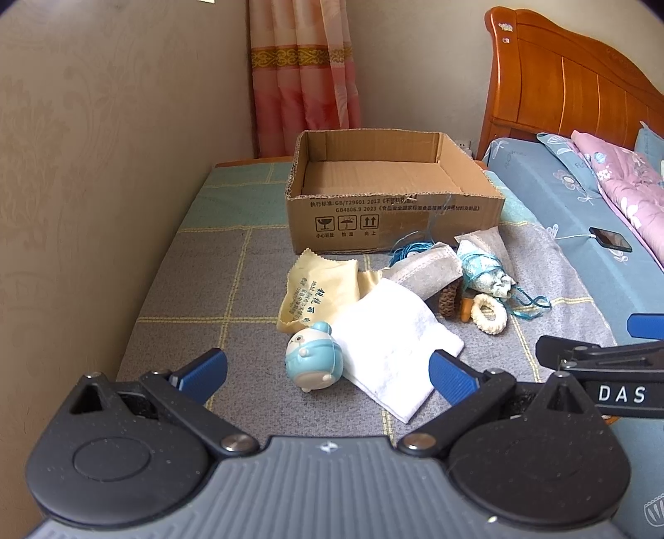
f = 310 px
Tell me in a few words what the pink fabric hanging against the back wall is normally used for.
Covering a window

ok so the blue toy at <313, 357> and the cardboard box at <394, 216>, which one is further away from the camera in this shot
cardboard box

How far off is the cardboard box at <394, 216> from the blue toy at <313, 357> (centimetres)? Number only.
18.1

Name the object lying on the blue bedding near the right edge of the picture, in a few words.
A smartphone

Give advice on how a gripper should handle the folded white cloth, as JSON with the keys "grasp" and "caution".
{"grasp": "pinch a free edge or corner and lift slowly", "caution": "it is soft and will unfold, and it may drag the items touching it"}

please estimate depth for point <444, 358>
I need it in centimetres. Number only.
12.2

